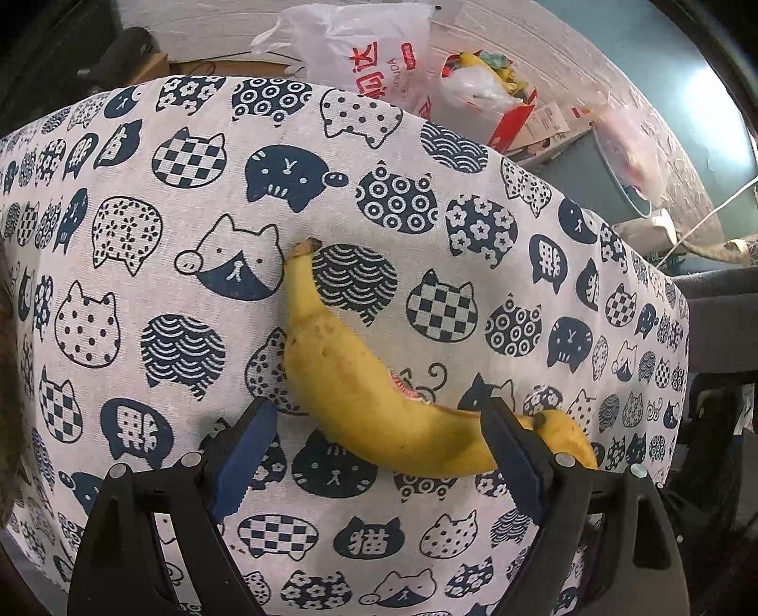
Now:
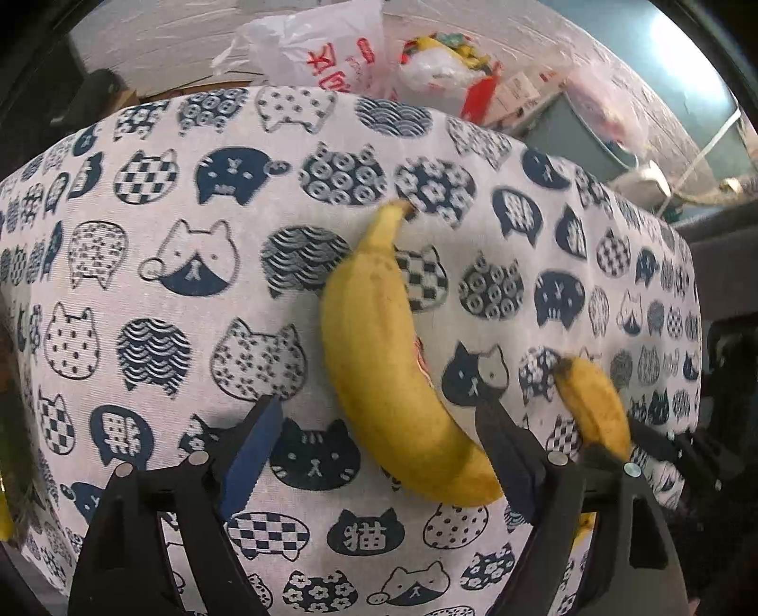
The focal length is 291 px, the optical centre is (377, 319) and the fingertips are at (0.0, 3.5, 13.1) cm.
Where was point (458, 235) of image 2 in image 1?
[494, 275]
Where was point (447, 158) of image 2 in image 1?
[497, 200]
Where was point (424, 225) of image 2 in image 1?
[467, 262]
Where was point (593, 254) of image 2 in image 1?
[603, 304]
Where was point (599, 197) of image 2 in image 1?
[618, 253]
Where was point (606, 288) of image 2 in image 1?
[608, 336]
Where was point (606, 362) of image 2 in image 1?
[597, 405]
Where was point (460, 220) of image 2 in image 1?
[498, 261]
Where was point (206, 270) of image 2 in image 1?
[250, 274]
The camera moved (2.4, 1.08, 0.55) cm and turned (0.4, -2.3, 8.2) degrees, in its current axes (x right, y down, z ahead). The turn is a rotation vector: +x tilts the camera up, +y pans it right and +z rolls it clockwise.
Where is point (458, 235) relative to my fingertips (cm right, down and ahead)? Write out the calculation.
Same point in image 1: (494, 275)
Lens distortion: too large to triangulate
Estimated depth ≈ 13.9 cm
Right of the camera ≈ 4.1 cm
Down from the camera ≈ -4.2 cm
Offset = (right, down, depth) − fingertips = (4.1, -4.2, 13.9) − (0.0, 3.5, 13.1) = (4.1, -7.7, 0.8) cm
Between the fingers? no
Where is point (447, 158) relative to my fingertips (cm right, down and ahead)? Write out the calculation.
Same point in image 1: (497, 200)
Lens distortion: too large to triangulate
Estimated depth ≈ 13.3 cm
Right of the camera ≈ 3.7 cm
Down from the camera ≈ -8.5 cm
Offset = (right, down, depth) − fingertips = (3.7, -8.5, 13.3) − (0.0, 3.5, 13.1) = (3.7, -12.0, 0.2) cm
Between the fingers? no
